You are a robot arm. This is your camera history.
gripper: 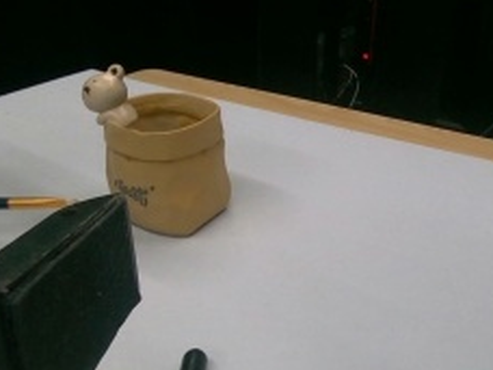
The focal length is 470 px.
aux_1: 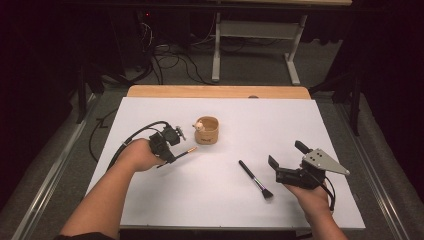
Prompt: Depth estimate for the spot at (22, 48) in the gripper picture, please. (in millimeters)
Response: 1295 millimetres

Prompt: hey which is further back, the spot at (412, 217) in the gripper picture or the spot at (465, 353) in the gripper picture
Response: the spot at (412, 217) in the gripper picture

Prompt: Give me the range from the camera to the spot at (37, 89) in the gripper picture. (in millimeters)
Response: 620 millimetres

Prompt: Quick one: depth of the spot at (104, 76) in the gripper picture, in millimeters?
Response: 308 millimetres

